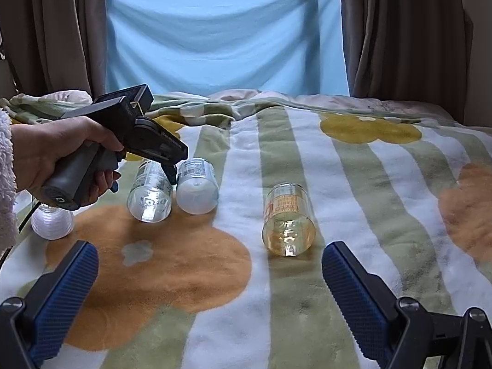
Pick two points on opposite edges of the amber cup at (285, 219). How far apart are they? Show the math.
True size ≈ 5.8 cm
Edges: (263, 219), (313, 219)
Size in pixels = 313 - 263 = 50 px
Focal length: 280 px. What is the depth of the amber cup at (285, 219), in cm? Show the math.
Depth = focal length × true size / size in pixels = 280 × 5.8 / 50 = 32.5 cm
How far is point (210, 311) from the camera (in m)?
0.240
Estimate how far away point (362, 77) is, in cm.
93.5
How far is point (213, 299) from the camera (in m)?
0.254
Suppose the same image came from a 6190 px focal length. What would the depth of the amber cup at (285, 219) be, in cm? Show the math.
Depth = focal length × true size / size in pixels = 6190 × 5.8 / 50 = 718.0 cm
